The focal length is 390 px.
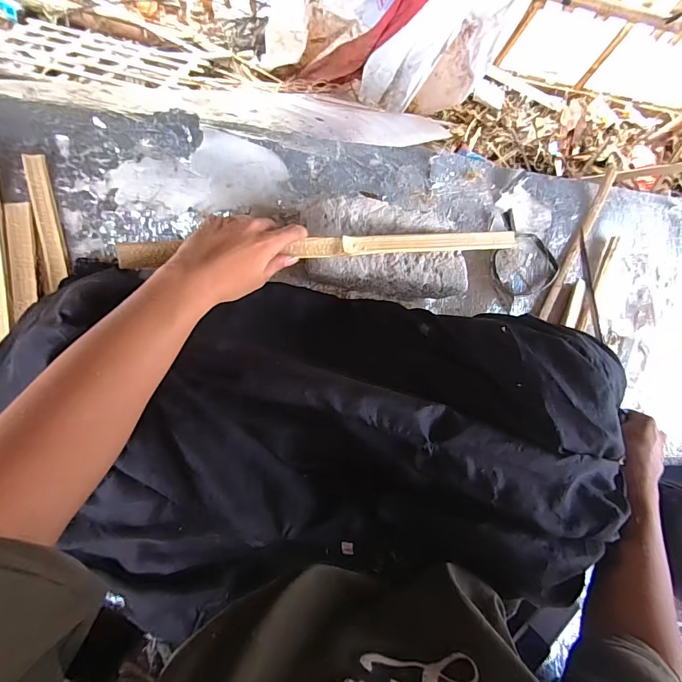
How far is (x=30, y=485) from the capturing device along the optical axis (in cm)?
25.7

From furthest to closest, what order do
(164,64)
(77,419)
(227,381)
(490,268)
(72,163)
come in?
1. (164,64)
2. (490,268)
3. (72,163)
4. (227,381)
5. (77,419)

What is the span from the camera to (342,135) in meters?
0.789

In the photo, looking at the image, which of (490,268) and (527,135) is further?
(527,135)

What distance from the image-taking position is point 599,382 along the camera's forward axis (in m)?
0.417

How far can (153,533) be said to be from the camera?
377 millimetres

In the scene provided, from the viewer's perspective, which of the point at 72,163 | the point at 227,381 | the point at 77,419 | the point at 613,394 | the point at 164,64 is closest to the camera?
the point at 77,419

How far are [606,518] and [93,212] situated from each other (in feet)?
2.416

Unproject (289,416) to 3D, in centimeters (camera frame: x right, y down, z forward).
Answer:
(-5.3, 8.0, 41.9)

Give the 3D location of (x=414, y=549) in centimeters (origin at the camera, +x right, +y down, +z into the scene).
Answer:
(8.1, 22.5, 41.3)

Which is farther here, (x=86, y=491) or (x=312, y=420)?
(x=312, y=420)

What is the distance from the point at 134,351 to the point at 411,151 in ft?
1.860

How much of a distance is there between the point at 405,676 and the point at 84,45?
5.094ft

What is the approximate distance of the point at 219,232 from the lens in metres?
0.406

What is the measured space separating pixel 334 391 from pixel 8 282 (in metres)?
0.465

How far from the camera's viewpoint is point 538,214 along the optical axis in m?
0.674

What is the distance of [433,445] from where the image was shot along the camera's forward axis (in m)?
0.405

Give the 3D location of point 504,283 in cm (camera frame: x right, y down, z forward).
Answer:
(27.9, -9.6, 64.5)

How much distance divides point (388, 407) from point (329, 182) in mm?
405

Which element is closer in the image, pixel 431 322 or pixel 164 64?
pixel 431 322

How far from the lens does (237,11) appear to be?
1260 millimetres

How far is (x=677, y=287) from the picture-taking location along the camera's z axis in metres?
0.680

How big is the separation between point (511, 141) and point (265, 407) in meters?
1.247
